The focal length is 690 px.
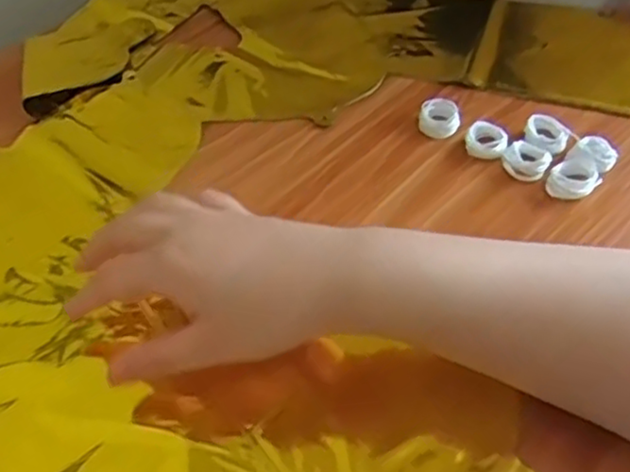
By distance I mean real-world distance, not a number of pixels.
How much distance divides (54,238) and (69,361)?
10.0 cm

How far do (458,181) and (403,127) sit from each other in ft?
0.20

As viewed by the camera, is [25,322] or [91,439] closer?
[91,439]

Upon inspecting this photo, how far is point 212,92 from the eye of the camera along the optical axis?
532mm

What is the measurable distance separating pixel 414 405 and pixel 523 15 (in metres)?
0.37

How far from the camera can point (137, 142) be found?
494mm

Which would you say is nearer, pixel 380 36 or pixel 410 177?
pixel 410 177

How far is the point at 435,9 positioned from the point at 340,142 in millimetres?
245

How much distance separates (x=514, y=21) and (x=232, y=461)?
433 millimetres

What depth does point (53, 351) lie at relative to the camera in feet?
1.25

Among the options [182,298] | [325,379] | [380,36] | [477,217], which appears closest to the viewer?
[182,298]

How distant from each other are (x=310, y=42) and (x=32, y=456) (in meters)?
0.39

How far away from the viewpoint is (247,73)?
0.56m

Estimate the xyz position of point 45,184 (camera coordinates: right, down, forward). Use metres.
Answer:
(-0.183, -0.035, 0.464)

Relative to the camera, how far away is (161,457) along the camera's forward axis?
341mm

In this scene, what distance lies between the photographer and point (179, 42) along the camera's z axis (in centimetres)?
57.8

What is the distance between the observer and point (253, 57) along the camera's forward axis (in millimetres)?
565

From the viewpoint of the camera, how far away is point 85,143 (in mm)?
489

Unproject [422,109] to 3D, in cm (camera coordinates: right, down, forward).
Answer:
(7.9, -9.3, 50.9)

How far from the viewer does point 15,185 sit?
1.525ft

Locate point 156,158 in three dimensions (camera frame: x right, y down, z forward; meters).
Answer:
(-0.112, -0.055, 0.482)

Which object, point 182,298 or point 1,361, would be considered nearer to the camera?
point 182,298

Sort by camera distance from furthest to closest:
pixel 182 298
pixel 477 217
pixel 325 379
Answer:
pixel 477 217
pixel 325 379
pixel 182 298
